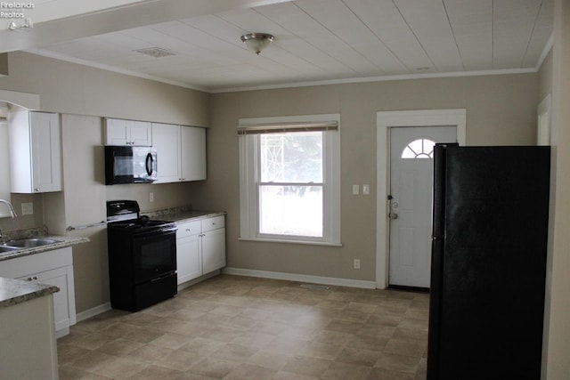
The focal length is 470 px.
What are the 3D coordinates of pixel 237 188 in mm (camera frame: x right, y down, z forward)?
(-641, -24, 6285)

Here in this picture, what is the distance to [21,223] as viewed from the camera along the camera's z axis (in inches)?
167

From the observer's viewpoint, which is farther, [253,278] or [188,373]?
[253,278]

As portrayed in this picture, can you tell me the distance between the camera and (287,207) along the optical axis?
19.9ft

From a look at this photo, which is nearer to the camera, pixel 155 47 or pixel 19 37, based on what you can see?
pixel 19 37

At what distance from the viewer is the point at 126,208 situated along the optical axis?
5176mm

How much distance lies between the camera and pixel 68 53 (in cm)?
415

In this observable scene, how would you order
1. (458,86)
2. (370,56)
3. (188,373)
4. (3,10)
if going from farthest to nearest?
(458,86)
(370,56)
(188,373)
(3,10)

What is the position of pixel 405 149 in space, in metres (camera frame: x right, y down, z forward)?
(1.41, -0.48, 5.44)

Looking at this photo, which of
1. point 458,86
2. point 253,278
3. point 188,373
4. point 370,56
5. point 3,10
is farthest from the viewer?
point 253,278

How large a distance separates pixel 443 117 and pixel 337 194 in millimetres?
1495

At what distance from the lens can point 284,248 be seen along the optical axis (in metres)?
6.03

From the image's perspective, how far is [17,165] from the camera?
4098 millimetres

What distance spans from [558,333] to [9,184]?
426 centimetres

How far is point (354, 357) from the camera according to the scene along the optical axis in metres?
3.70

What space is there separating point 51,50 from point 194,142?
92.1 inches

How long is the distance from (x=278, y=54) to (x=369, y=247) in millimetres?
2574

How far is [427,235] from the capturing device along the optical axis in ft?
17.7

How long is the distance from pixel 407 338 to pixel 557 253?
87.5 inches

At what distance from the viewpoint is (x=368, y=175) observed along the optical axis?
553 cm

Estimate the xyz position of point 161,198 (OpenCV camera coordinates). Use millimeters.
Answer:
(-1560, 113, 5910)

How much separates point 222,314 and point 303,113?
261 cm

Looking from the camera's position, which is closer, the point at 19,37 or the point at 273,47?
the point at 19,37
